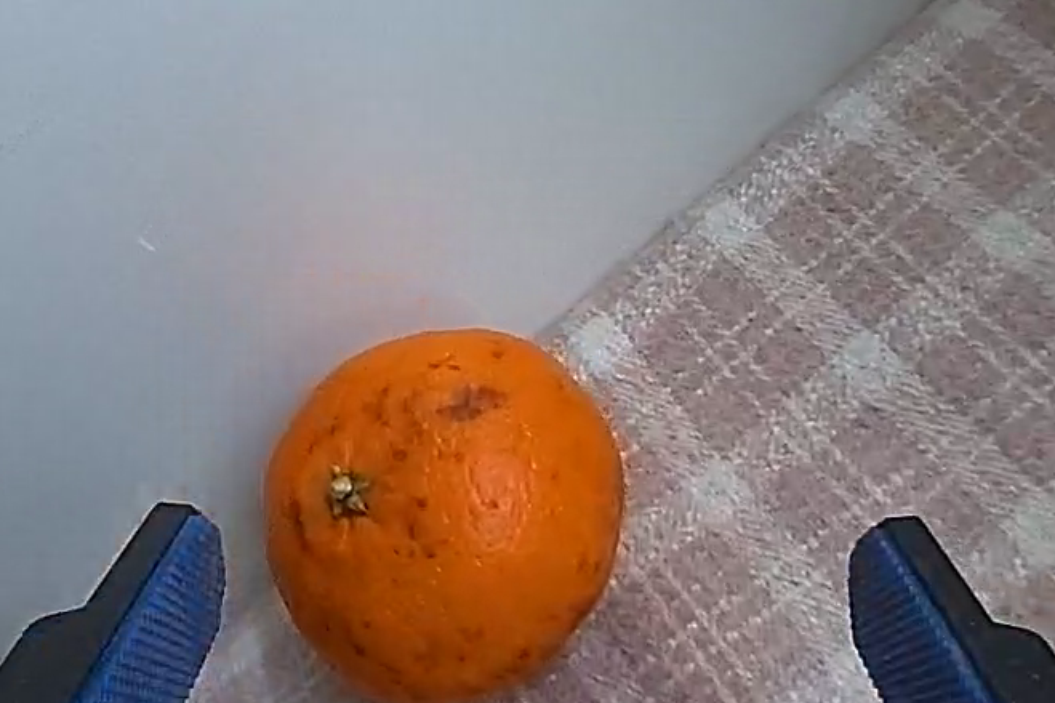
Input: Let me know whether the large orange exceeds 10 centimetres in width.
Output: No
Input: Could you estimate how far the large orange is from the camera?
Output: The camera is 16 centimetres from the large orange.
